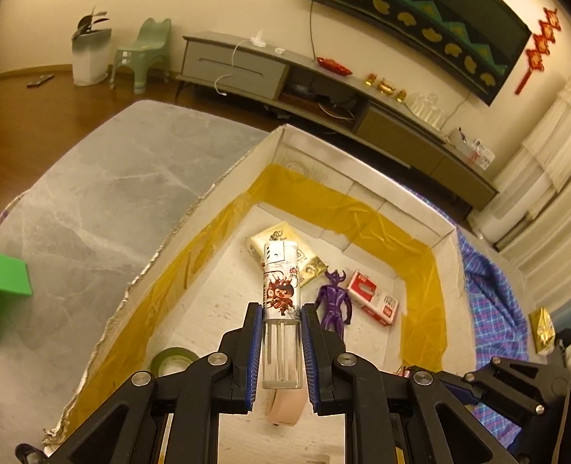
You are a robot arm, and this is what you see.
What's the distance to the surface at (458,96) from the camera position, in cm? 127.9 cm, roughly.
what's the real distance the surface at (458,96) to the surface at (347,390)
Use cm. Roughly 199.0 cm.
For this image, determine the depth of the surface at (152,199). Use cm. I'd say 28.2 cm.
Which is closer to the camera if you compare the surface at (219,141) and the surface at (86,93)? The surface at (219,141) is closer.
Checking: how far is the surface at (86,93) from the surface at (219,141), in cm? Roughly 178.3 cm.
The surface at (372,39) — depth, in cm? The surface at (372,39) sits about 117.7 cm away.
